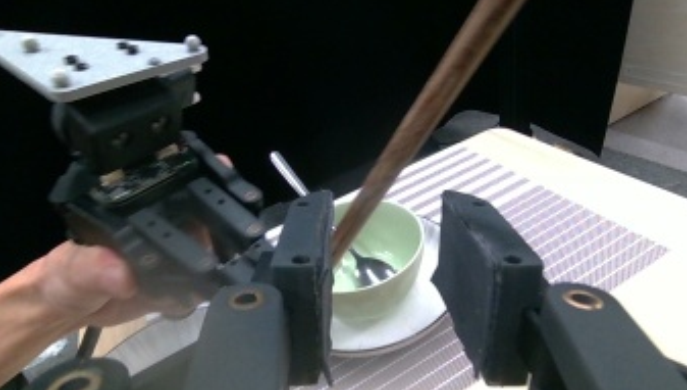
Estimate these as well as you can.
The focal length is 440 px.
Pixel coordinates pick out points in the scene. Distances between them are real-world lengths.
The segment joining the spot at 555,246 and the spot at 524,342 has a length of 394 millimeters.
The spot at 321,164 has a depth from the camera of 1564 millimeters.
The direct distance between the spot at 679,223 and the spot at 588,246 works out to 89 millimeters.
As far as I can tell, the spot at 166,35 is 1125 millimeters from the camera.
